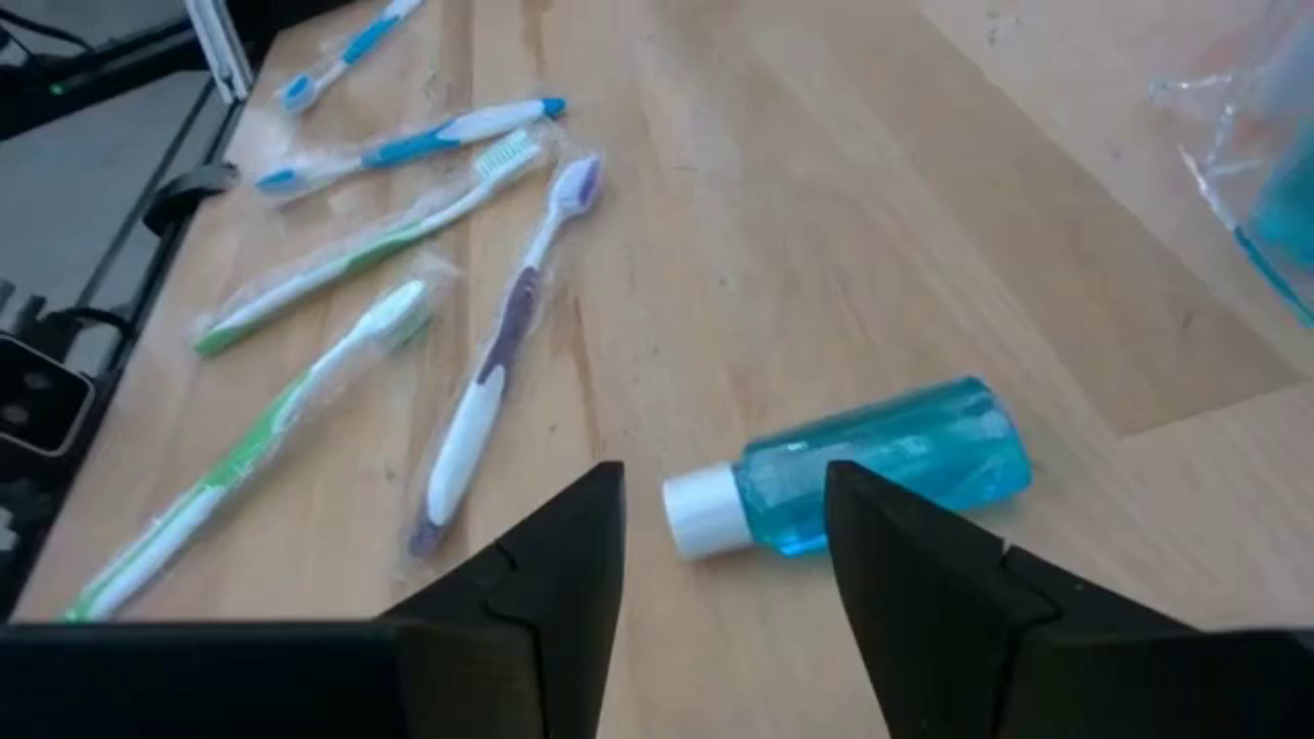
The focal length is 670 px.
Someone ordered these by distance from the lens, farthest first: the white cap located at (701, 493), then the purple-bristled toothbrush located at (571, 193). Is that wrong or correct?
Wrong.
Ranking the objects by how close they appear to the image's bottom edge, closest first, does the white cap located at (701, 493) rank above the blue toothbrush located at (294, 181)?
Yes.
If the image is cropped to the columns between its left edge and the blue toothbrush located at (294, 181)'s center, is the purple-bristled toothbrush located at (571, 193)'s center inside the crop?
No.
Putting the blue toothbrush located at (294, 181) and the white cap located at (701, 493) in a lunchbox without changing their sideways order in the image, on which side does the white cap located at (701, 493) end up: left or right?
Right.
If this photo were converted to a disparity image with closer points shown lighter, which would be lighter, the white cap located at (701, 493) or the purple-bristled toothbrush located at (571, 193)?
The white cap.
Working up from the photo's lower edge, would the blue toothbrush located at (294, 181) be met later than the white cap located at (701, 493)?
Yes.
